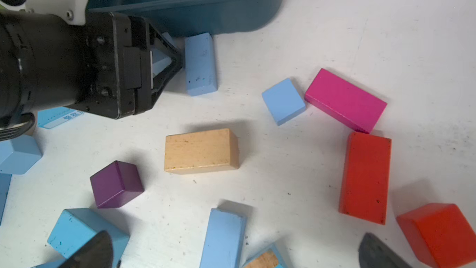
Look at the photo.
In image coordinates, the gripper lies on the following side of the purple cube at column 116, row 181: right.
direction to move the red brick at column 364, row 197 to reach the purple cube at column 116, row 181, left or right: left
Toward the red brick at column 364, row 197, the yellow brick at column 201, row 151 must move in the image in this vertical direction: down.
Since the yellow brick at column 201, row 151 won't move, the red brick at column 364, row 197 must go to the left in the image to meet it.
